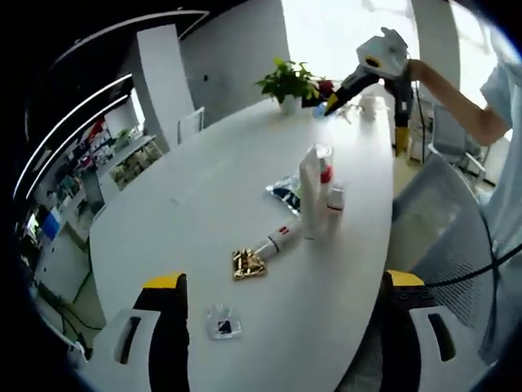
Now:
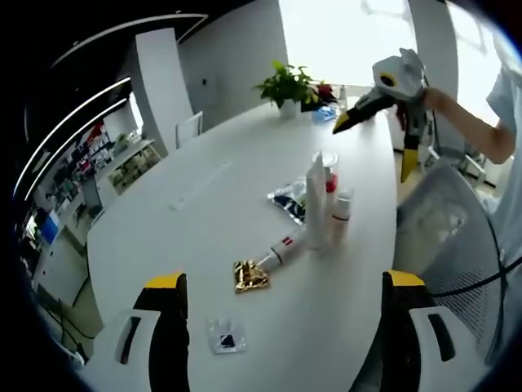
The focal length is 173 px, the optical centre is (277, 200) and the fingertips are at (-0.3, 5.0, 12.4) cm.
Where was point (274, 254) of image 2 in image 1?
[272, 243]
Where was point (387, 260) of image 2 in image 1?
[381, 250]
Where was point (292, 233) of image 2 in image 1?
[289, 223]
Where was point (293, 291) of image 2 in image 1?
[288, 278]
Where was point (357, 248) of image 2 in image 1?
[352, 237]
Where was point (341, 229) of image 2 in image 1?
[335, 218]
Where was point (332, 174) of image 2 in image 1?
[326, 165]
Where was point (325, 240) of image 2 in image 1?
[320, 229]
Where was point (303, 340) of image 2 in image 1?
[297, 326]
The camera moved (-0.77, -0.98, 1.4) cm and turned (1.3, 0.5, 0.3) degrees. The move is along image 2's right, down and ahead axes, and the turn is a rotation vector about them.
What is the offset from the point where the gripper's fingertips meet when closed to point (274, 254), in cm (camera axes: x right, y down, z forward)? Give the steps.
Match in image 1: (272, 243)
Lens distortion: small
With the camera's turn undone = (272, 243) rotated by (-1.3, -0.5, -0.3) degrees = (271, 247)
Disparity in y = 247 - 254 = -7 px, too small to triangulate
Depth ~ 28.8 cm
Right of the camera ~ -0.5 cm
Down from the camera ~ 9.3 cm
From the fingertips = (right, down, depth) - fingertips = (-0.5, 9.3, 28.8) - (-0.3, 5.0, 12.4) = (-0.2, 4.3, 16.4) cm
Between the fingers? no
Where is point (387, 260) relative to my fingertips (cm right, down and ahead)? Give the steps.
Match in image 1: (381, 250)
Lens distortion: too large to triangulate
Depth ~ 25.9 cm
Right of the camera ~ 20.1 cm
Down from the camera ~ 11.1 cm
From the fingertips = (right, down, depth) - fingertips = (20.1, 11.1, 25.9) - (-0.3, 5.0, 12.4) = (20.4, 6.1, 13.5) cm
Between the fingers? no
